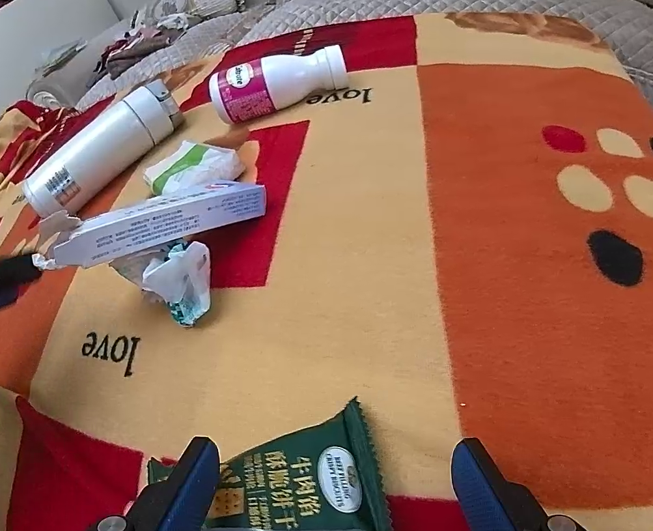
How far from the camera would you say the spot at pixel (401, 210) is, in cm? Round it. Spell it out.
twenty centimetres
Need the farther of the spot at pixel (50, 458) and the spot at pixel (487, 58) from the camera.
the spot at pixel (487, 58)
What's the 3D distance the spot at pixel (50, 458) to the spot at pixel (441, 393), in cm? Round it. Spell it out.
twenty-one centimetres
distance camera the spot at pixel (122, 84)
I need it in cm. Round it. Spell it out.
one hundred nineteen centimetres
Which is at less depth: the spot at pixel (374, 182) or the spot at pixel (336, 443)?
the spot at pixel (336, 443)
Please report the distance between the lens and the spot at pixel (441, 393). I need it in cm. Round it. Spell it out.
fourteen centimetres
